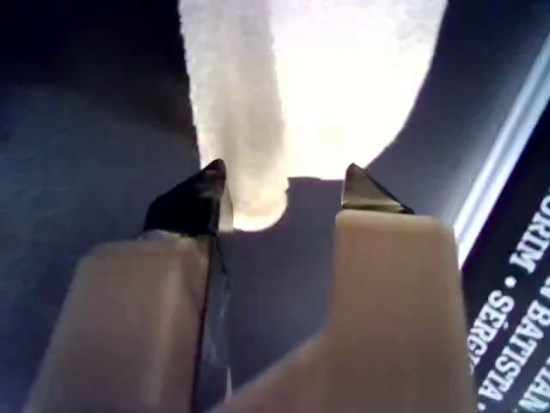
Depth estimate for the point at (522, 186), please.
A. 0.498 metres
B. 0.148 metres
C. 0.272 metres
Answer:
A. 0.498 metres
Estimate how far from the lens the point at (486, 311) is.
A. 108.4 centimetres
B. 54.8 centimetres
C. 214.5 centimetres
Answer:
B. 54.8 centimetres
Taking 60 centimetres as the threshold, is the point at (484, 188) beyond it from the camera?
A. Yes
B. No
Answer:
B. No
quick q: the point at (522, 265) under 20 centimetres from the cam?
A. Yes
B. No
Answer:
B. No
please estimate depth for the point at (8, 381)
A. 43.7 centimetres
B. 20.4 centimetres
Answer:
B. 20.4 centimetres
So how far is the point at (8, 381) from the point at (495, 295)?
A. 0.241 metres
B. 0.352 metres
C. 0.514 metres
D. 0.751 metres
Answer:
C. 0.514 metres
